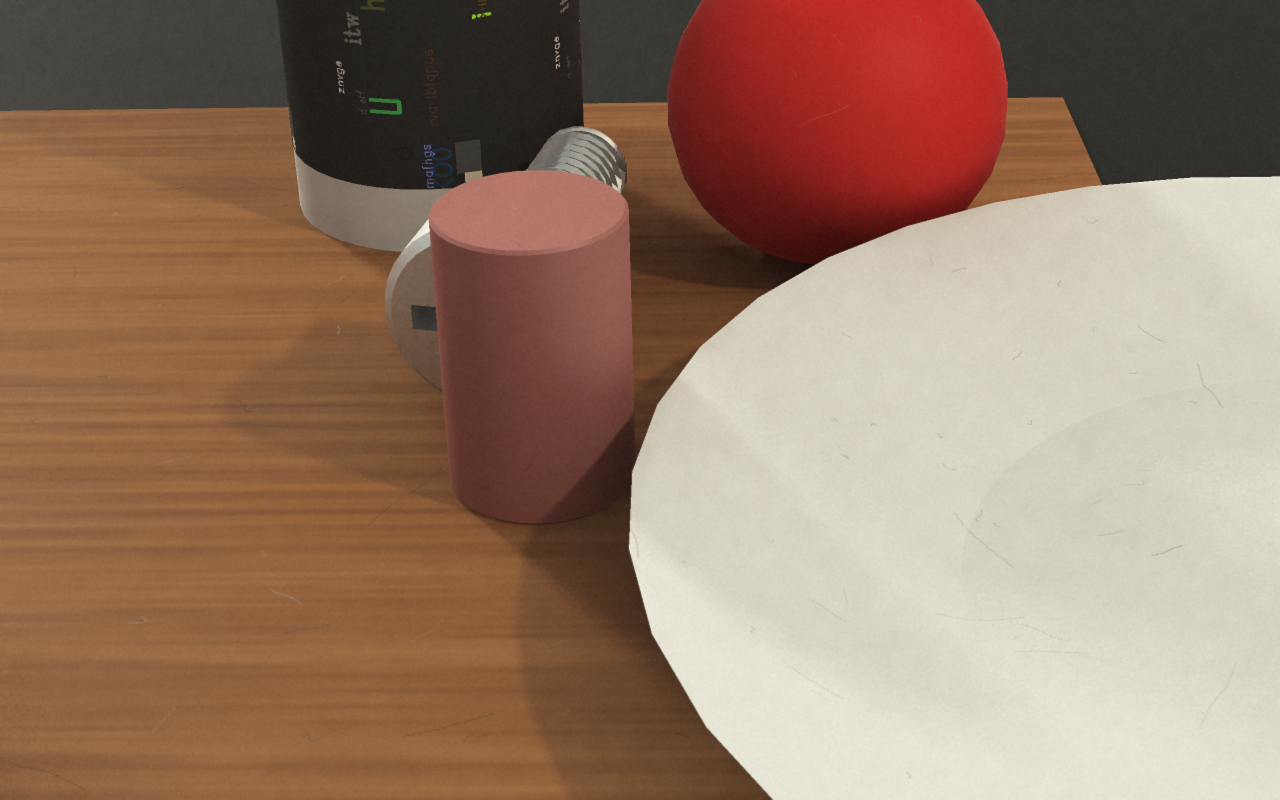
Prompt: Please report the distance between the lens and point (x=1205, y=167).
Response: 46.7 cm.

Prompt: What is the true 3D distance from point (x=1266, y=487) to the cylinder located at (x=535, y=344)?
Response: 12.7 cm.

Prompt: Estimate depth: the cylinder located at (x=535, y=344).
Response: 32.0 cm.

